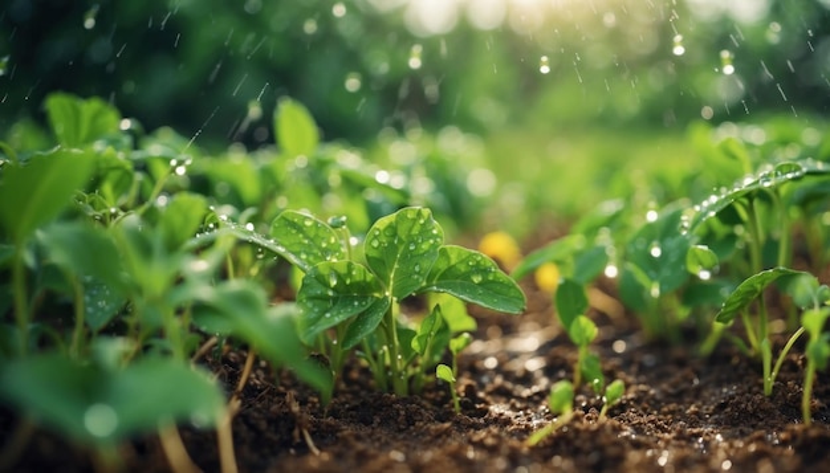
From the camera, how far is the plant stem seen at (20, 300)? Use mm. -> 453 millimetres
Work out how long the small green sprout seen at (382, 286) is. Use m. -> 0.123 metres
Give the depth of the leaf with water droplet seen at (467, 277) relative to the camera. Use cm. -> 54.2 centimetres
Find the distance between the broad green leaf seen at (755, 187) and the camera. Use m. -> 0.551 metres
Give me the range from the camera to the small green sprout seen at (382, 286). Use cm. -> 53.6 centimetres
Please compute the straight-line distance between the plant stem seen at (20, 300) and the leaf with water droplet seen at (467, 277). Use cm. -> 19.3 centimetres
